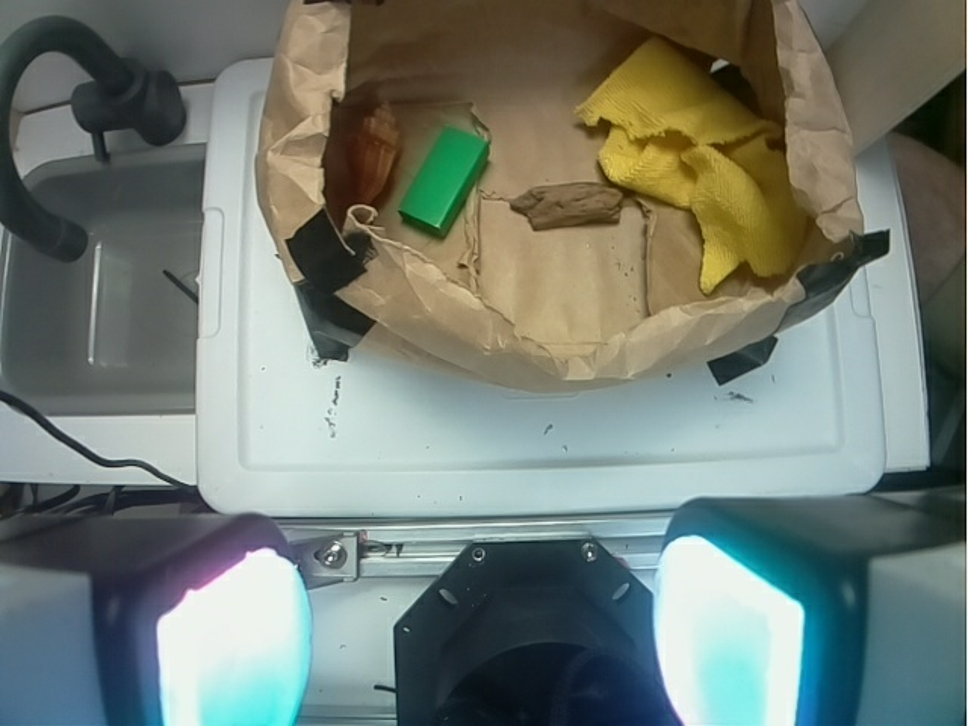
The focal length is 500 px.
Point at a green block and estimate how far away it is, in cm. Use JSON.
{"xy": [443, 177], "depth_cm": 28.5}
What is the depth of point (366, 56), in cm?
27.4
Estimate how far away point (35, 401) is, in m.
0.322
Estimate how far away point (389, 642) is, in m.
0.280
